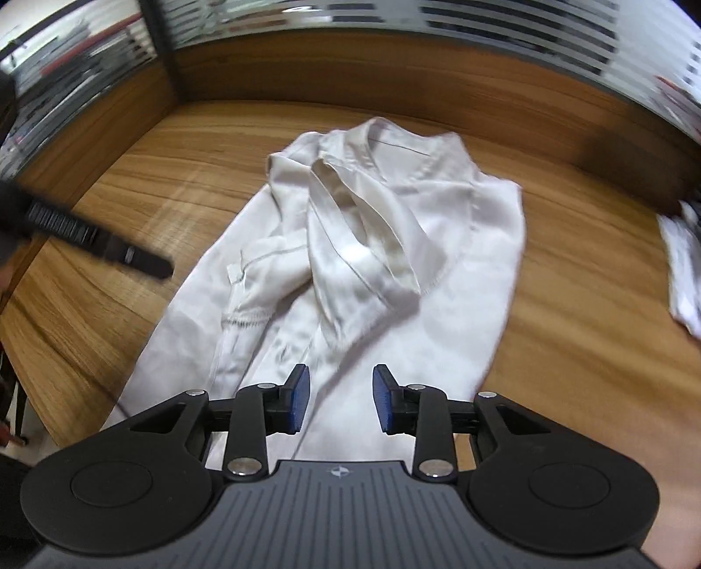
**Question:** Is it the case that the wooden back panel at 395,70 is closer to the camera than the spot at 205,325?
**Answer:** no

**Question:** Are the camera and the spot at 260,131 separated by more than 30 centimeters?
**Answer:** yes

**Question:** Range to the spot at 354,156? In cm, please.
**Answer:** Depth: 35.5 centimeters.

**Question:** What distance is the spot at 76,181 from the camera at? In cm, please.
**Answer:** Roughly 46.8 centimeters.

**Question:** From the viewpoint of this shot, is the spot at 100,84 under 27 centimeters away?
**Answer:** no

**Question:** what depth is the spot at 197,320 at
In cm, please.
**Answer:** That's 26.8 centimeters.

